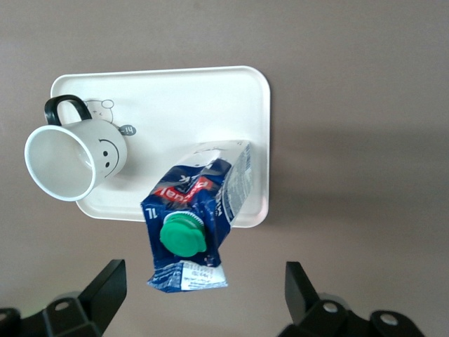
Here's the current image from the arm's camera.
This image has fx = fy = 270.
<question>tcp to the tray at x=165, y=111 along the approach axis, how far
A rough figure will do. Reply in plain English.</question>
<answer>Around 22cm to go.</answer>
<question>What's the spacing between the jaw tips and the black loop handle at x=50, y=108? A rough figure will do. Reply in plain English.</question>
<answer>I'd put it at 28cm.</answer>
<question>How far does the hand have to reach forward to get level with the cup at x=72, y=157? A rough figure will do. Reply in plain English.</question>
<answer>That'd be 23cm.</answer>
